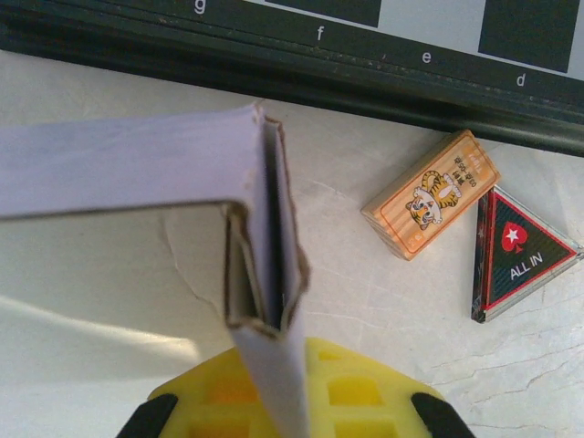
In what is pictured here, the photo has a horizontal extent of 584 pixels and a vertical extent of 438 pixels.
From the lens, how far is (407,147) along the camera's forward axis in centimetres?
17.1

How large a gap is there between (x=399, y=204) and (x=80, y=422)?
166 millimetres

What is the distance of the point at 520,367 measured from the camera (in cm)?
19.1

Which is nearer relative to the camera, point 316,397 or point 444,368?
point 316,397

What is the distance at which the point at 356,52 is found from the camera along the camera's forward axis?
12.2cm

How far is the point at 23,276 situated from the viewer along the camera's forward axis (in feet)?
0.452

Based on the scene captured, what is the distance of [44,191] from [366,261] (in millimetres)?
135

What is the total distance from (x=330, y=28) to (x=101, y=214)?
10.5 cm

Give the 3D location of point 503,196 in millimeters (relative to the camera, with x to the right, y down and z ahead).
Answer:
(106, -12, 174)

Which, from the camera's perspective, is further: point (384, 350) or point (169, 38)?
point (384, 350)

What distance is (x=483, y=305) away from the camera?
177 mm

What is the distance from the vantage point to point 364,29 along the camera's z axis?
122 mm

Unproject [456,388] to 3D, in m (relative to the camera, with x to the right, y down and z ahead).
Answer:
(0.088, 0.087, 0.185)

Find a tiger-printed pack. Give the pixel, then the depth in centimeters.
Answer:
[429,196], 15.9 centimeters

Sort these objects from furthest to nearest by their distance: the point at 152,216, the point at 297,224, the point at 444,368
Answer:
the point at 444,368, the point at 297,224, the point at 152,216

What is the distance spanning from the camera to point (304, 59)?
11.9cm

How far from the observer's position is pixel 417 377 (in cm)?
18.0

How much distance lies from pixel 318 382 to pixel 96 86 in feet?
0.467
